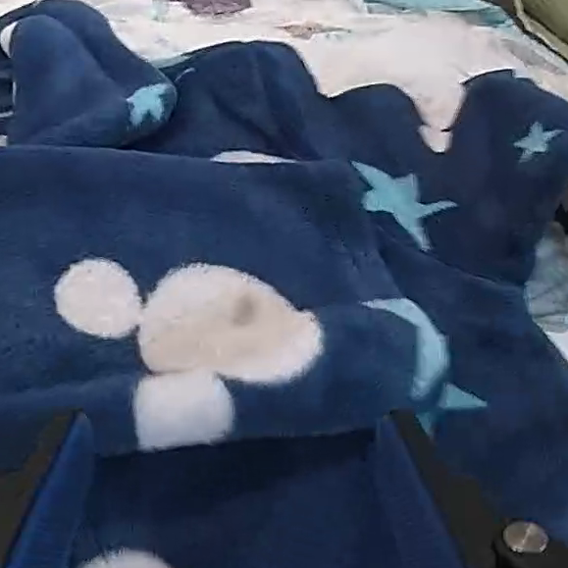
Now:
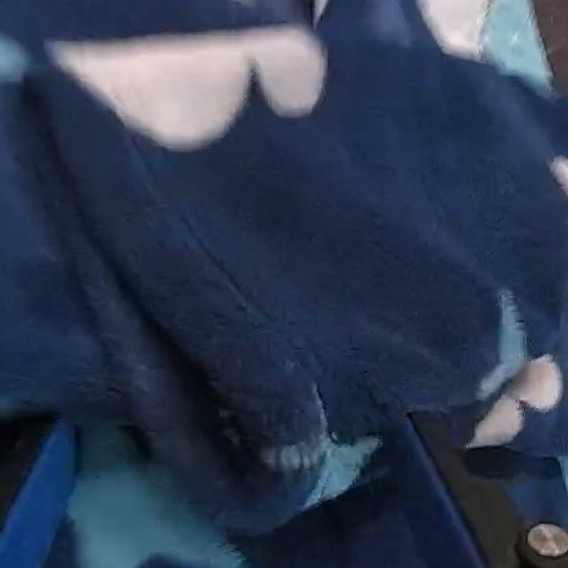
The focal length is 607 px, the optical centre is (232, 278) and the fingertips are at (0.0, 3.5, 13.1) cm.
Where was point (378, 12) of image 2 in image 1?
[52, 77]
